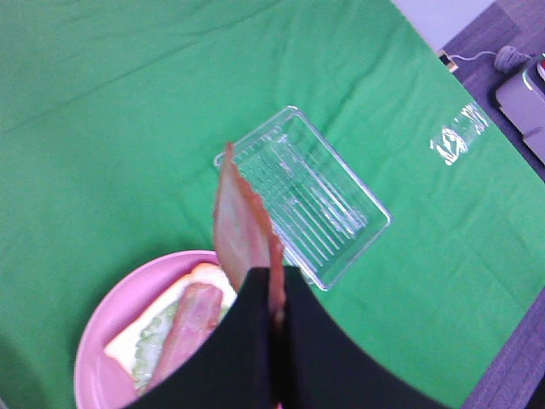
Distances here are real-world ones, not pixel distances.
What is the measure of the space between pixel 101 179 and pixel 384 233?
0.36 meters

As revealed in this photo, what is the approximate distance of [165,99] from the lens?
525 mm

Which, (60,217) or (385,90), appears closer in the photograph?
(60,217)

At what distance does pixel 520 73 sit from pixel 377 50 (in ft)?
3.87

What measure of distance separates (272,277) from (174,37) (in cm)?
51.8

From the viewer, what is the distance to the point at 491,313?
1.882 ft

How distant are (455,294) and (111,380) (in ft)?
1.41

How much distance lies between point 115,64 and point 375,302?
435 millimetres

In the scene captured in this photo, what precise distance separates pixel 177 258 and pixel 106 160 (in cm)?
14.2

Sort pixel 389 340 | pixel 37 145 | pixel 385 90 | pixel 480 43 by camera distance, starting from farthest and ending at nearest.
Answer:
pixel 480 43 → pixel 385 90 → pixel 389 340 → pixel 37 145

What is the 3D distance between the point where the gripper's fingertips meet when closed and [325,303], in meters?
0.40

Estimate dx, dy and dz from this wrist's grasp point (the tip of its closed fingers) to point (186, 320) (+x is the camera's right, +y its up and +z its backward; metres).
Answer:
(-0.083, -0.101, -0.293)

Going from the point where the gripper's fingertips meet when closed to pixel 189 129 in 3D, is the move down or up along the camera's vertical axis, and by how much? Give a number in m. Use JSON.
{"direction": "up", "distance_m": 0.102}

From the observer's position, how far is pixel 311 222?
53.0 centimetres

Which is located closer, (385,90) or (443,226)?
(443,226)

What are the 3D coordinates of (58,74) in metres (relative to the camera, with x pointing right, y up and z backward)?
(-0.246, 0.129, -0.492)

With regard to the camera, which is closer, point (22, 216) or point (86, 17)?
point (22, 216)

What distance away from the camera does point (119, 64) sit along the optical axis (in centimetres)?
52.1

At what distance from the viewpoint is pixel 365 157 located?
1.949 feet

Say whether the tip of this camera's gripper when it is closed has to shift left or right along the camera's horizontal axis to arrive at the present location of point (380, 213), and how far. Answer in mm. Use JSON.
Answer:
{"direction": "right", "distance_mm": 137}

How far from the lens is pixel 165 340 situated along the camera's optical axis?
0.40 m

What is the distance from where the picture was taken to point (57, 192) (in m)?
0.45

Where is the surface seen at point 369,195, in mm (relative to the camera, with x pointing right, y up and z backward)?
(122, -12, -520)

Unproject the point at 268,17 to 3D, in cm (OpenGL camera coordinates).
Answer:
(-0.3, 24.9, -62.5)

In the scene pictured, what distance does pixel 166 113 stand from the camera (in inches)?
20.42

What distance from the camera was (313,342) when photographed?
0.08 meters

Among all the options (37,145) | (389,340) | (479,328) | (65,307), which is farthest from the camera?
(479,328)
